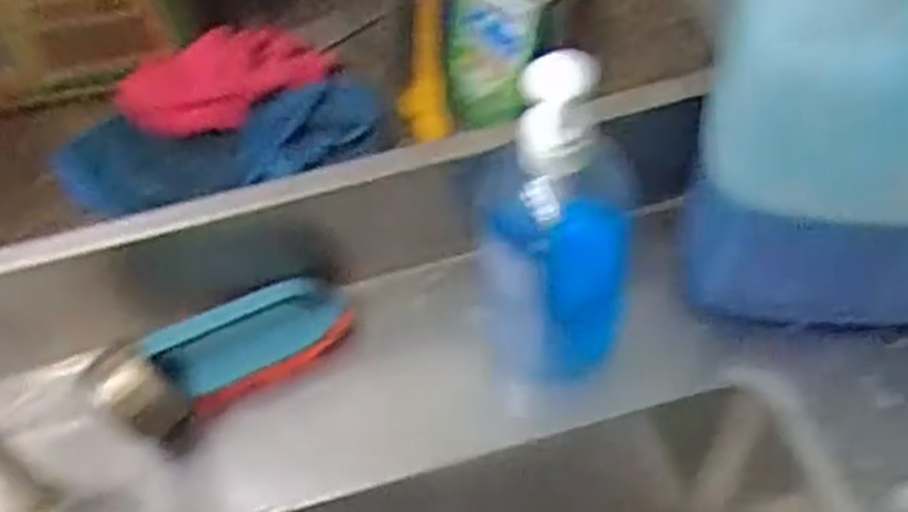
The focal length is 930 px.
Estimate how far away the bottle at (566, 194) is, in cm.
57.7
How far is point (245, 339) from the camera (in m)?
0.61
